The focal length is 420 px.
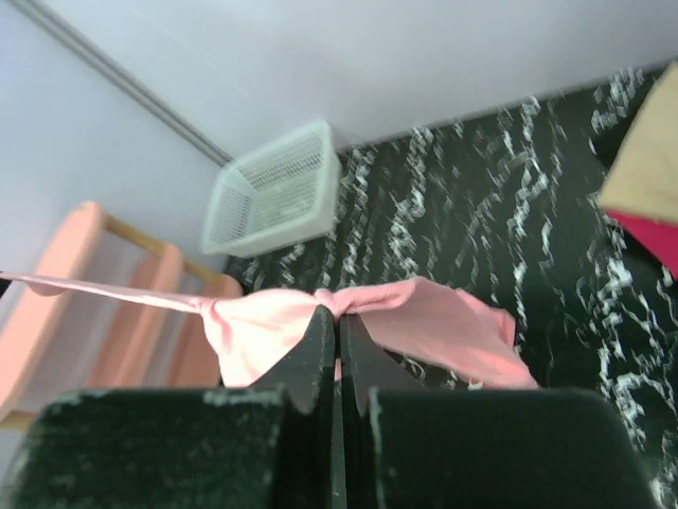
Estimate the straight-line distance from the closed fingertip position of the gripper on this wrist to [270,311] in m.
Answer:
0.034

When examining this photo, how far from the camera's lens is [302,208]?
0.972 m

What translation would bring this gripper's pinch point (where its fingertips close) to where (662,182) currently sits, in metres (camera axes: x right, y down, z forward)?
(0.371, -0.107, 0.325)

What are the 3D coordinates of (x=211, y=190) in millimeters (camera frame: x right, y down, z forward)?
(-347, -180, 1090)

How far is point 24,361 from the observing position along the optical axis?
58.8 centimetres

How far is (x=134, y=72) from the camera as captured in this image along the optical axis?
88.8 cm

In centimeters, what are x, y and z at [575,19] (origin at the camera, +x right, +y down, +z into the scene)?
(34.6, -35.6, 61.0)

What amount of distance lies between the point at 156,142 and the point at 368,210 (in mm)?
536

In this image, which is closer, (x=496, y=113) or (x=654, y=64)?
(x=654, y=64)

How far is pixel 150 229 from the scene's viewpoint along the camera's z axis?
0.952m

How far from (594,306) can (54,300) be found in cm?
77.8

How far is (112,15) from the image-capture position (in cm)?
76.4

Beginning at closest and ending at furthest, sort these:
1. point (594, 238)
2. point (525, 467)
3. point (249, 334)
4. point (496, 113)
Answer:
point (525, 467) → point (249, 334) → point (594, 238) → point (496, 113)

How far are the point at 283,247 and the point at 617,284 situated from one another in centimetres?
65.3

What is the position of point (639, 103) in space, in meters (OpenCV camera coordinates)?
(0.450, -0.237, 0.624)

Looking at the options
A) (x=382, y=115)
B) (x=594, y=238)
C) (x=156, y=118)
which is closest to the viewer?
(x=594, y=238)

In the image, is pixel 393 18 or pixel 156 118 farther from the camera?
pixel 156 118

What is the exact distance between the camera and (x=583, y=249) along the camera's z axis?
22.83 inches

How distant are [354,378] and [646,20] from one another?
0.765m

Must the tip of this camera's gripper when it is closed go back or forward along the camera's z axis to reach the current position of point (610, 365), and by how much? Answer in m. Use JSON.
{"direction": "forward", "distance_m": 0.353}

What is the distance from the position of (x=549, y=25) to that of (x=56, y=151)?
907 millimetres

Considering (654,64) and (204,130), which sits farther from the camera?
(204,130)

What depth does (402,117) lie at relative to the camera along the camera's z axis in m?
0.862

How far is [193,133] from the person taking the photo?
103.0 cm

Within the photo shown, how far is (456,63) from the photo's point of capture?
71.8 cm

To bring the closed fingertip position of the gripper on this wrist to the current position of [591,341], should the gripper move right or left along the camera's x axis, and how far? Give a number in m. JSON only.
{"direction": "right", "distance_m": 0.319}

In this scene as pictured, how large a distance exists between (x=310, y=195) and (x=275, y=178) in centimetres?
14.6
